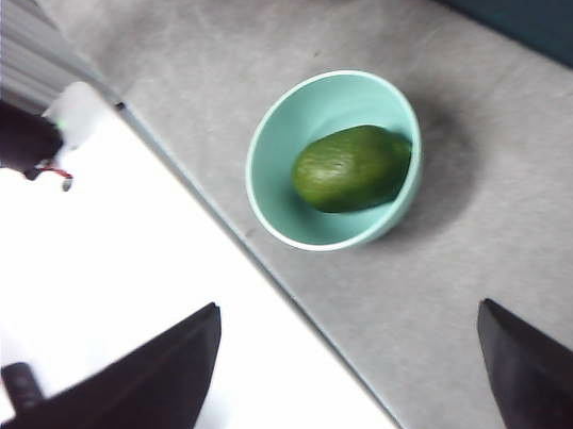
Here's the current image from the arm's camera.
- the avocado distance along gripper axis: 7.3 inches
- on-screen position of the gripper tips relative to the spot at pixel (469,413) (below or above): above
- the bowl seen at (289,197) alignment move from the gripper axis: 1.7 inches left and 2.0 inches down
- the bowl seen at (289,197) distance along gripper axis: 8.5 inches
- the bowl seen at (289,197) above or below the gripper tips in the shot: above
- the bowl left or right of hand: left
